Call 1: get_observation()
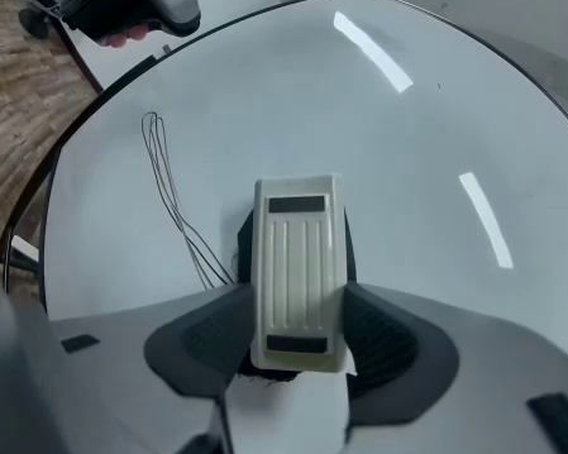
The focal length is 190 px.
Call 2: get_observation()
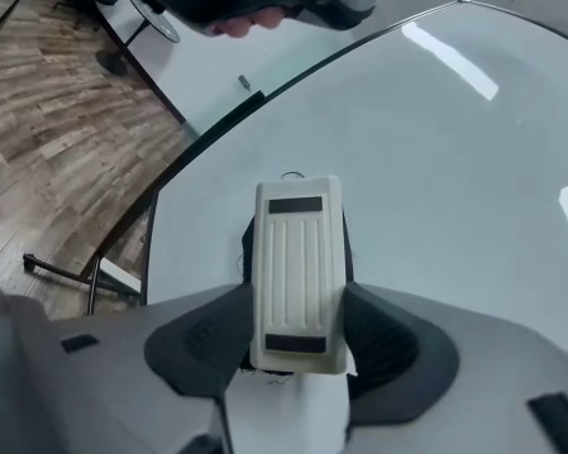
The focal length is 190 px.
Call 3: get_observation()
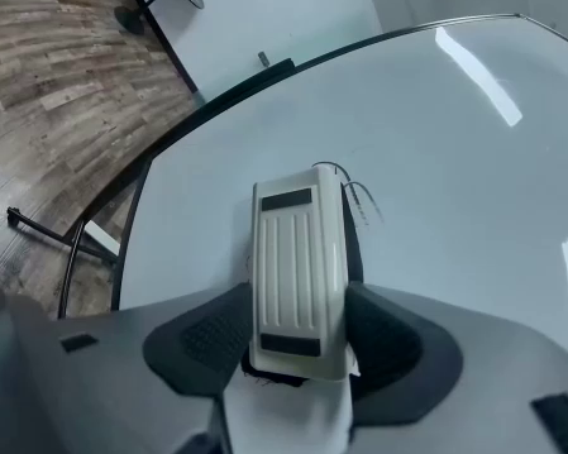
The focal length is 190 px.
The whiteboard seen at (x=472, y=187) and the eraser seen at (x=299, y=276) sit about 0.13 m from each other.
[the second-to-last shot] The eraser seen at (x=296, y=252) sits 0.10 m from the camera.
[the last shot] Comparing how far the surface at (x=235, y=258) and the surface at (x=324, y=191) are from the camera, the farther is the surface at (x=235, y=258).
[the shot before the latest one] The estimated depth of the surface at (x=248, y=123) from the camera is 0.30 m.
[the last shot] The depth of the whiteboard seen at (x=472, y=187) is 0.09 m.
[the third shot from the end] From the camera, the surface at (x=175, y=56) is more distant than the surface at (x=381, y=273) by 0.15 m.
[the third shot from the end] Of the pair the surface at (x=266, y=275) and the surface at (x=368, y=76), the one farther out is the surface at (x=368, y=76).
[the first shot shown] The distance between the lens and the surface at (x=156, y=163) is 0.18 m.
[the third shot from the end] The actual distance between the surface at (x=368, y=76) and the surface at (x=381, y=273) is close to 0.21 m.
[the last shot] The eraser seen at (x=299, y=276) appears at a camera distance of 0.10 m.
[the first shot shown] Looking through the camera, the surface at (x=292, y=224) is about 0.12 m away.
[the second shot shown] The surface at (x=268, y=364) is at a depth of 0.10 m.
